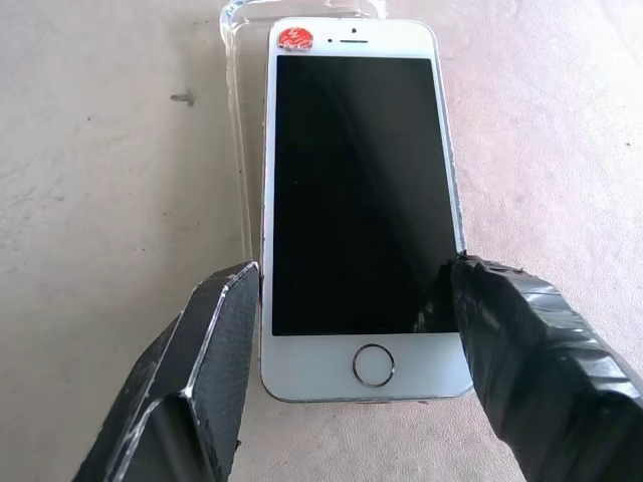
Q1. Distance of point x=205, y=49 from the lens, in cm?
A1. It's roughly 14.4 cm from the lens.

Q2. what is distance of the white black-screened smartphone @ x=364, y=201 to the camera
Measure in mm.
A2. The depth is 110 mm.

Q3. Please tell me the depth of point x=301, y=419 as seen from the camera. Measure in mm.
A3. Roughly 104 mm from the viewpoint.

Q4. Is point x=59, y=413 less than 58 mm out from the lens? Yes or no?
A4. No.

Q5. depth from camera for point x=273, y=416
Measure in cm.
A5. 10.4 cm or so.

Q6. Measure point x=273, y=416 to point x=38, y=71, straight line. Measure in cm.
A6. That's roughly 14.2 cm.

